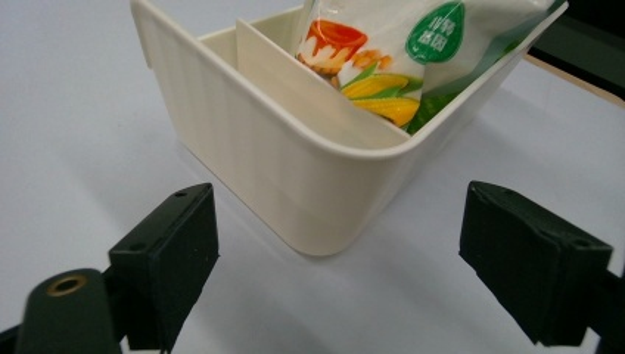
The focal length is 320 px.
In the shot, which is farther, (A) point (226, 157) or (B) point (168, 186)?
(B) point (168, 186)

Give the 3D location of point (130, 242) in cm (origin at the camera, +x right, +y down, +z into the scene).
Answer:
(-3.7, 1.3, 6.4)

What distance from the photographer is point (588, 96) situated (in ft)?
1.076

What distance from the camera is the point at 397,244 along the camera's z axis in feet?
0.601

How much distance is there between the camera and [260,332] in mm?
143

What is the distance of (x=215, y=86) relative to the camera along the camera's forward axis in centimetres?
11.5

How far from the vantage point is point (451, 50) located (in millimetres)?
125

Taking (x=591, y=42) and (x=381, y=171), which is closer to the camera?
(x=381, y=171)

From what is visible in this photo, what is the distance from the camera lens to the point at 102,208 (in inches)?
6.51

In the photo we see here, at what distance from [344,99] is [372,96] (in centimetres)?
1.8

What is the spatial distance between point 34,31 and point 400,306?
1.056 ft

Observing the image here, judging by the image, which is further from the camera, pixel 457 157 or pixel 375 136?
pixel 457 157

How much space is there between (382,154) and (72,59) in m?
0.253

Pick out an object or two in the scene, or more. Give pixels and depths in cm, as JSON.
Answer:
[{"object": "inner divider", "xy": [291, 70], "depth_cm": 16.9}, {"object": "bag", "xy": [391, 44], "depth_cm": 13.5}]

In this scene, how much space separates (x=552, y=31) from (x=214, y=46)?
1695 mm

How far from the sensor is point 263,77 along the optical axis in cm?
19.4

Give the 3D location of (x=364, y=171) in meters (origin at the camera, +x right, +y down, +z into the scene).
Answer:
(0.016, -0.001, 0.095)

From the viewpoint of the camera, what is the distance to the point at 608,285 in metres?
0.062
